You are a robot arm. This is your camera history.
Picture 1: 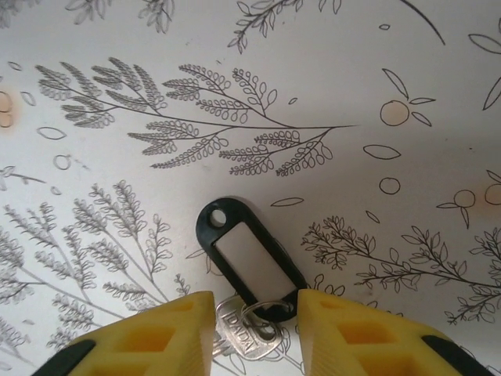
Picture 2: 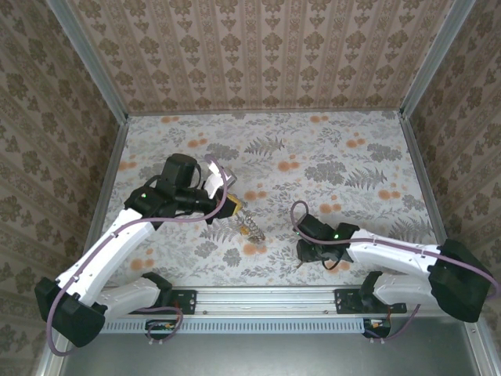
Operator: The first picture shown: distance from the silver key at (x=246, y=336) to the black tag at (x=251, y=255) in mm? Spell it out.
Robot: thirty-three millimetres
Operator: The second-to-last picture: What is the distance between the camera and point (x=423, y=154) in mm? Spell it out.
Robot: ninety-five millimetres
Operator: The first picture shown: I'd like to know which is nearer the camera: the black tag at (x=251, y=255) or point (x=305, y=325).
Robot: point (x=305, y=325)
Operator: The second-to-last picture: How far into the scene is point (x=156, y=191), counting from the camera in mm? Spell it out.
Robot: one hundred ten millimetres
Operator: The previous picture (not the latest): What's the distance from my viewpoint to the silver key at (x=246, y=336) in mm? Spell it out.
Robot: one hundred fourteen millimetres
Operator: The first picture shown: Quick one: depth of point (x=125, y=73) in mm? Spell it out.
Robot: one hundred five millimetres
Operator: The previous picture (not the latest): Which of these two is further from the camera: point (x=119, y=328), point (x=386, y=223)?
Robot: point (x=386, y=223)
